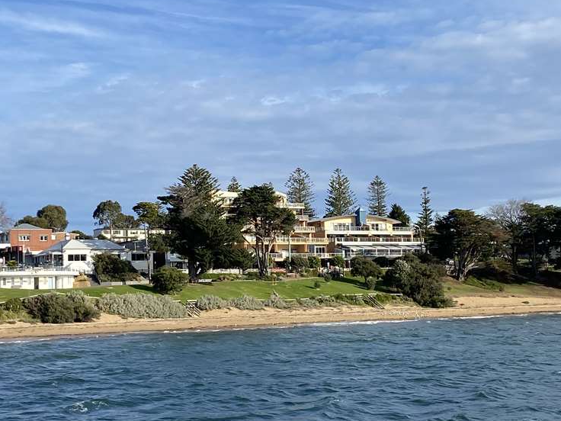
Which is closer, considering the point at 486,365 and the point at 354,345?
the point at 486,365

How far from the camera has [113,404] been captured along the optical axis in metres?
25.7

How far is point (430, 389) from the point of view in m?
28.9

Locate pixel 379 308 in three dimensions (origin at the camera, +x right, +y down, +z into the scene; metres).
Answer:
(9.74, 9.60, 64.78)

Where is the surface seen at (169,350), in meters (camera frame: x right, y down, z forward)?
(-6.62, 8.35, 39.48)

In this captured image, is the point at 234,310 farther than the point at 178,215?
No

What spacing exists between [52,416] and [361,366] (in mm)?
16737

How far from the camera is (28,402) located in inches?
1027

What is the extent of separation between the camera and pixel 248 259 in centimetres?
6913

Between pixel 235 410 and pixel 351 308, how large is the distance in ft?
130

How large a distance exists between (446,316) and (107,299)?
103ft

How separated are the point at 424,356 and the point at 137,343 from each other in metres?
18.0

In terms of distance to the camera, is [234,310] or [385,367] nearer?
[385,367]

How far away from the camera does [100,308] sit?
170 ft

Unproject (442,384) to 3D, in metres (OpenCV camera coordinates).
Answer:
(7.40, 7.93, 30.23)

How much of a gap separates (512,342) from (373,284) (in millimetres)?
28564

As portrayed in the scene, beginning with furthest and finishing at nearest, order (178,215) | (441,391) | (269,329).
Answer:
(178,215), (269,329), (441,391)

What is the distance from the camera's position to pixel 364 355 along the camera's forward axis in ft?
125

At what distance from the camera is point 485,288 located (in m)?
79.5

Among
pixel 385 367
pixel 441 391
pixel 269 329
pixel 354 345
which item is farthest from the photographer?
pixel 269 329

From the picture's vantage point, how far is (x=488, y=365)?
35.4 meters

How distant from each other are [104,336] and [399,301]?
33.1 m

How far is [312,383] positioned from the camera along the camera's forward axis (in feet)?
99.5
